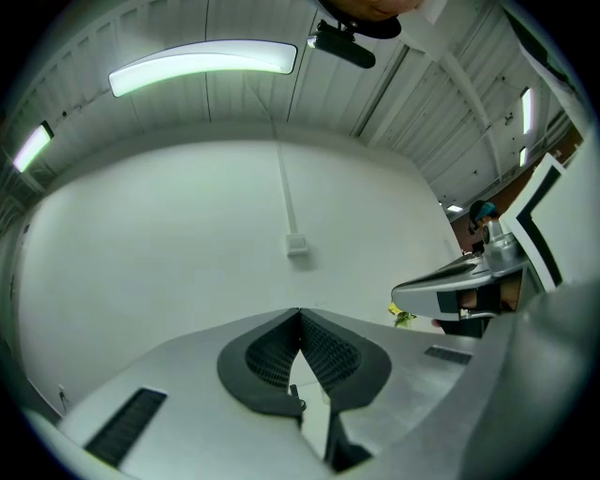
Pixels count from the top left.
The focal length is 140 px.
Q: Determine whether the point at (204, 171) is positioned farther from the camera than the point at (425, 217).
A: no
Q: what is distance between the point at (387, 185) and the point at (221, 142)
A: 135 cm
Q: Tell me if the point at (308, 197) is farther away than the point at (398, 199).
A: no
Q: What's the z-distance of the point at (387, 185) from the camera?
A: 107 cm
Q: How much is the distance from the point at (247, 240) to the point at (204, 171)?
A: 52 cm
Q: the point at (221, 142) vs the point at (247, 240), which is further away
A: the point at (221, 142)
